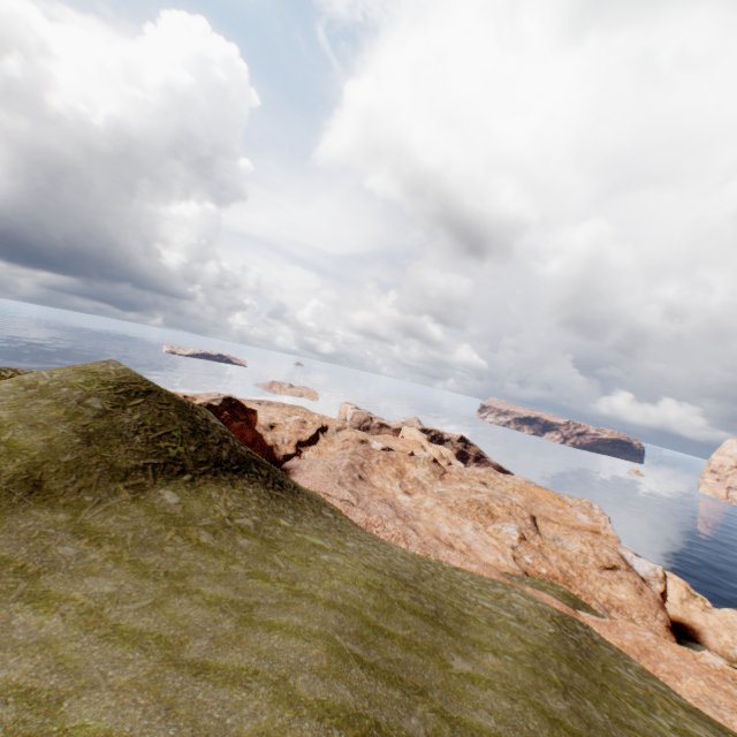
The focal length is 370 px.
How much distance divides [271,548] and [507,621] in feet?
41.7

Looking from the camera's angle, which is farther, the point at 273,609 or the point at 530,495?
the point at 530,495

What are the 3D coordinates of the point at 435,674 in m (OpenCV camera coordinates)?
(2.14, 9.70, 11.70)

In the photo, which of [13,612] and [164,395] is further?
[164,395]

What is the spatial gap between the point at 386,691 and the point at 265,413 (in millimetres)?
65980

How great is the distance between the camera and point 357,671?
972 cm

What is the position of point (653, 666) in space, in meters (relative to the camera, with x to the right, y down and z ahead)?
(16.39, 17.12, 21.19)

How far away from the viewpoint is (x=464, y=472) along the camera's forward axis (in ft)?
220

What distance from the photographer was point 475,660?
13461mm

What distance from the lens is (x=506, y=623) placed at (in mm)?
18641

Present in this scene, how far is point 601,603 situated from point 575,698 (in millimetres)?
26329

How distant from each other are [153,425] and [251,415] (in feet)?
85.0

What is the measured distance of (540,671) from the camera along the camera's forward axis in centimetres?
1431

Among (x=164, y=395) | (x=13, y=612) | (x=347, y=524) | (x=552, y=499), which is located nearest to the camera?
(x=13, y=612)

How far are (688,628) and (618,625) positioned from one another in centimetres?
2507

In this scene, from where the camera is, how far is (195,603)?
11.9m

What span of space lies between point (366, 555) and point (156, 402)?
1653 cm

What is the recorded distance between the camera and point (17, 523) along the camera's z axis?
45.2 feet

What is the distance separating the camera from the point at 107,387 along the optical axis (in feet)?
74.7

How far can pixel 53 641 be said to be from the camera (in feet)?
28.5

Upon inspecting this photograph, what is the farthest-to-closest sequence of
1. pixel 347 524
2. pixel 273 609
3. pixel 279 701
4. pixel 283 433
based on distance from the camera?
pixel 283 433 > pixel 347 524 > pixel 273 609 > pixel 279 701

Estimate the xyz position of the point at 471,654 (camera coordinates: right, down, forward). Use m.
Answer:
(3.87, 10.75, 13.84)

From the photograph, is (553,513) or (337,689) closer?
(337,689)
